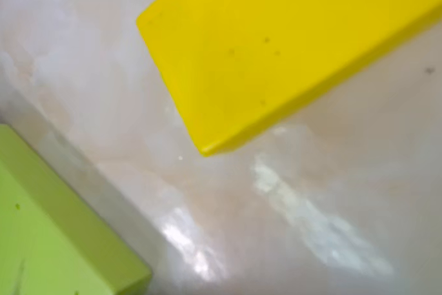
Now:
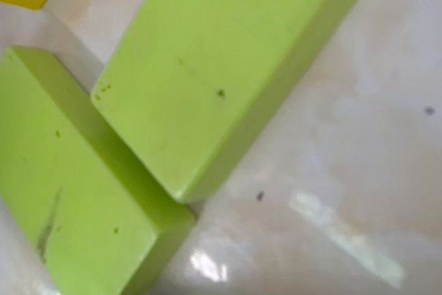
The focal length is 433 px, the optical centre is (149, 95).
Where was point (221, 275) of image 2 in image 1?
moved
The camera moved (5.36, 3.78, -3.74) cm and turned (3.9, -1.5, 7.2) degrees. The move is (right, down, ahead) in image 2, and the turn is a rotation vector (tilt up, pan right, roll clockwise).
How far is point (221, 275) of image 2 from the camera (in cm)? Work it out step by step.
In image 1: it moved, so can't triangulate
Estimated depth: about 9.1 cm
